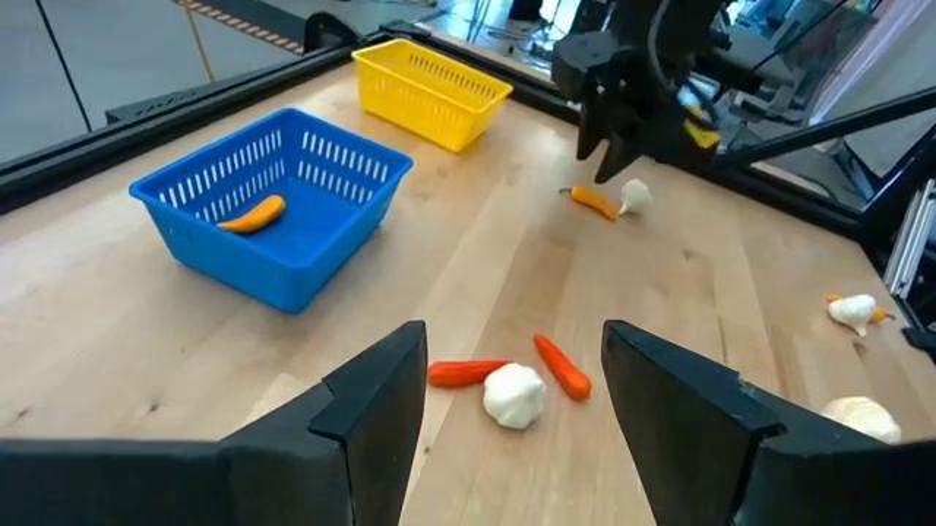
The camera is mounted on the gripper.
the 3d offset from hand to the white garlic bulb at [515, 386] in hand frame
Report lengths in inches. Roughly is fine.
right 1, down 4, forward 5

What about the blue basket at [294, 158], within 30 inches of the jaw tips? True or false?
True

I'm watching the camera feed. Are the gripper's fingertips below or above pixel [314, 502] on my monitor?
Above

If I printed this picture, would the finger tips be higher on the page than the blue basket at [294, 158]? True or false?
False

